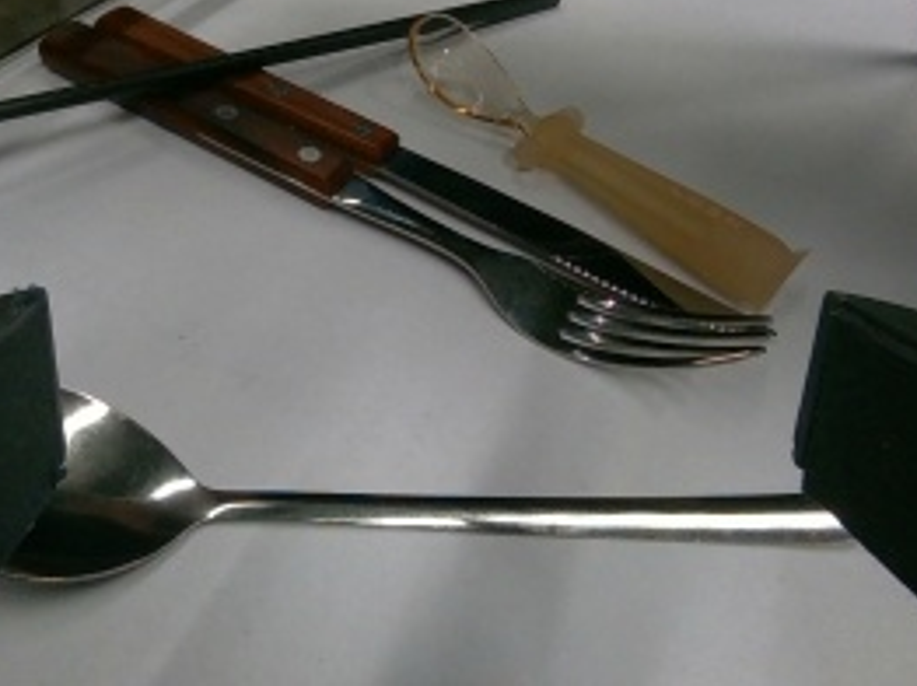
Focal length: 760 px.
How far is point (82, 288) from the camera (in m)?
0.171
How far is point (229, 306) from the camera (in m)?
0.174
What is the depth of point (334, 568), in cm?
13.7
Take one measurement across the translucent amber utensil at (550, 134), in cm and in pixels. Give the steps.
Actual size ≈ 13.4 cm
Opposite edges: (410, 38), (777, 289)
Size in the image = sqrt((777 - 410)^2 + (289 - 38)^2) = 445 px
